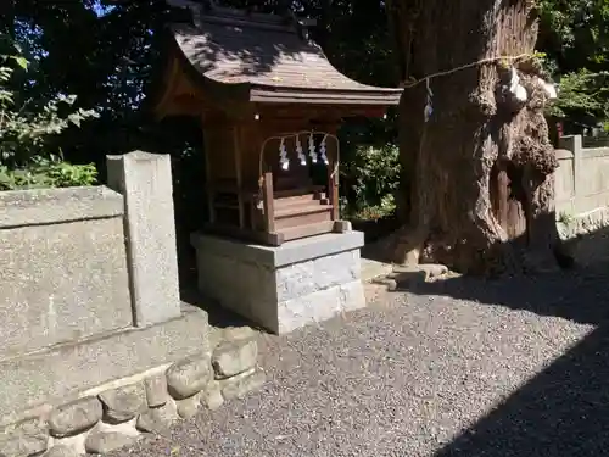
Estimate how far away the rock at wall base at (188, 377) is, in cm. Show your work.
Edge pixels: (166, 377), (211, 377)
Real span ≈ 30.6 cm
Span in the image = 211 - 166 = 45 px
Focal length ≈ 540 px
Depth = focal length · real span / span in the image = 540 · 30.6 / 45 = 367.2 cm
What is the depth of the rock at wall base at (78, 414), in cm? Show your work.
Edge pixels: (48, 428), (102, 406)
Real span ≈ 34.4 cm
Span in the image = √((102 - 48)² + (428 - 406)²) = 58 px
Depth = focal length · real span / span in the image = 540 · 34.4 / 58 = 320.3 cm
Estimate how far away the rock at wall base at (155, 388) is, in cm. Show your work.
Edge pixels: (154, 374), (159, 406)
Real span ≈ 21.3 cm
Span in the image = √((159 - 154)² + (406 - 374)²) = 32 px
Depth = focal length · real span / span in the image = 540 · 21.3 / 32 = 359.4 cm
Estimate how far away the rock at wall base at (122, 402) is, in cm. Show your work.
Edge pixels: (103, 408), (145, 398)
Real span ≈ 27.5 cm
Span in the image = √((145 - 103)² + (408 - 398)²) = 43 px
Depth = focal length · real span / span in the image = 540 · 27.5 / 43 = 345.3 cm
